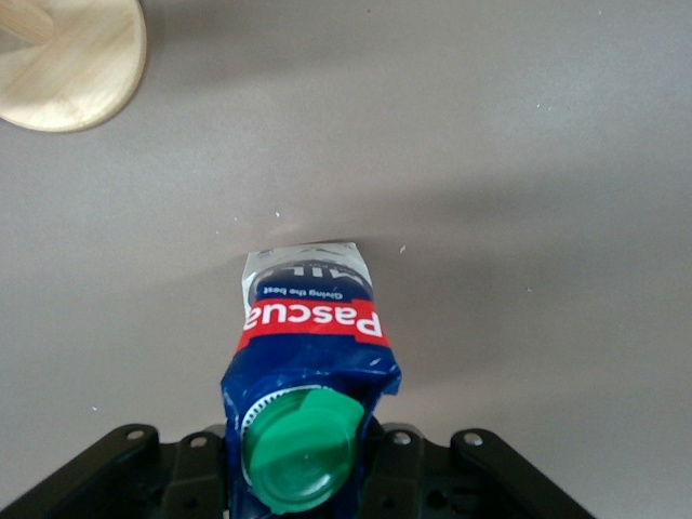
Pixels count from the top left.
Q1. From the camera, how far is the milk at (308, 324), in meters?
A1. 0.133 m

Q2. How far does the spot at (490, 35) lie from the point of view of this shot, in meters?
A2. 0.284 m

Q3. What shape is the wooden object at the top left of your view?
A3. The part in view is round, like a disc.

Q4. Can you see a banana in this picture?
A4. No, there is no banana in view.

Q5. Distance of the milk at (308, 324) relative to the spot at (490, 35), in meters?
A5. 0.256 m

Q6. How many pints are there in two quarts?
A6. Four pints

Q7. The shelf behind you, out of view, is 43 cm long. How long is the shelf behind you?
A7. 43 cm

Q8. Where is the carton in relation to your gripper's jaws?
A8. The carton is between the two black jaws of the gripper.

